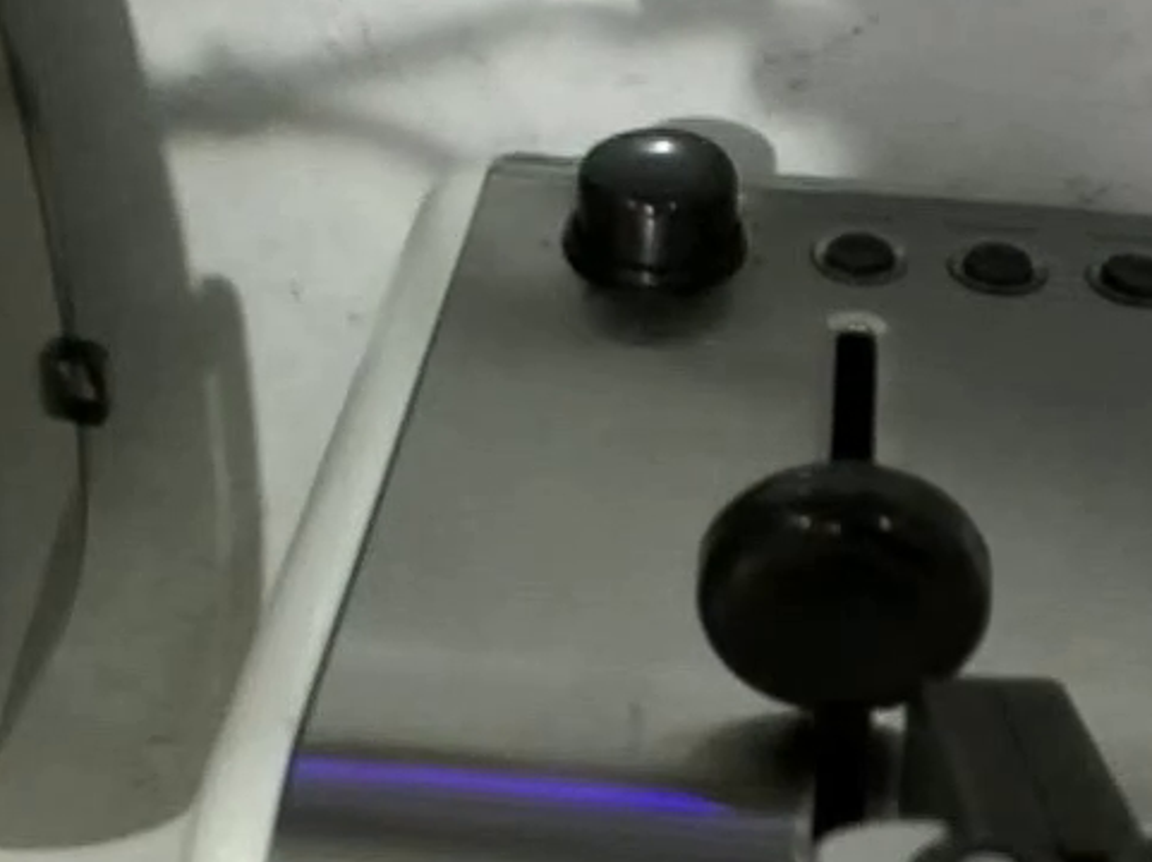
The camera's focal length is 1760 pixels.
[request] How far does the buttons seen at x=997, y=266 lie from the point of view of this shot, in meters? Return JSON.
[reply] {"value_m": 0.283}
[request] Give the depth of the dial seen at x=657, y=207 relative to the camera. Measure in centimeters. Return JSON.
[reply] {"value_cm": 27.0}
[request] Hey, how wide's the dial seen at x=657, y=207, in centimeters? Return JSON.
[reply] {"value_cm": 2.7}
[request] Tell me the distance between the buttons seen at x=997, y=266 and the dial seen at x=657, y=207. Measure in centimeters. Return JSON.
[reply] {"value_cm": 5.7}
